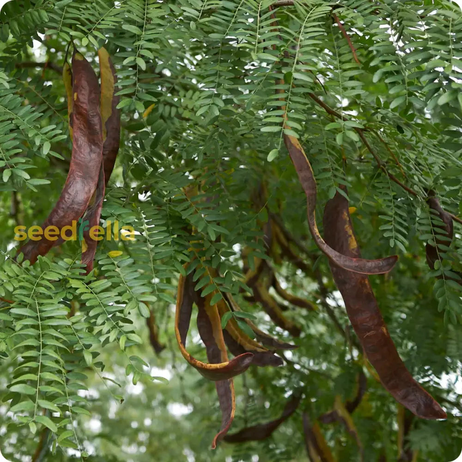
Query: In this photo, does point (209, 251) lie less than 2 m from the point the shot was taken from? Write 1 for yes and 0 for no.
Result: 1
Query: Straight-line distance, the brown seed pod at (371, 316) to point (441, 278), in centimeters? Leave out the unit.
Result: 11.0
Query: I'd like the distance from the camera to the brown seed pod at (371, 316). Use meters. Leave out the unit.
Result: 0.959
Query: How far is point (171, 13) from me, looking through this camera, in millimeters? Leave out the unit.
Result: 994
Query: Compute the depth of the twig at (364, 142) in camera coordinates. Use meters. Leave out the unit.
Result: 0.981
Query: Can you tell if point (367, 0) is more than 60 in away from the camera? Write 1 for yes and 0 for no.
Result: 0
